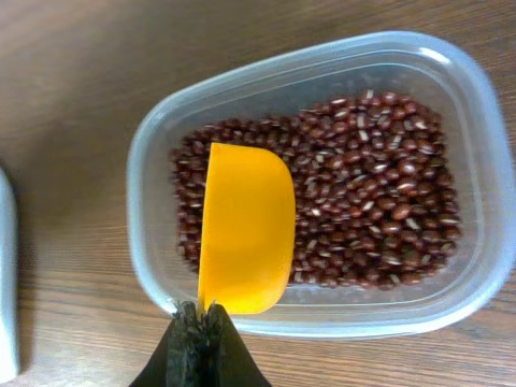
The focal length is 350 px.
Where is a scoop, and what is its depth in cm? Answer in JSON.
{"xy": [248, 214], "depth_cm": 11.0}
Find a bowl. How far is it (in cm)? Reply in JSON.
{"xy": [401, 62], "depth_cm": 13.8}
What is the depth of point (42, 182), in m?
0.336
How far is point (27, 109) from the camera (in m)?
0.359
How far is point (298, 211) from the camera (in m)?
0.183
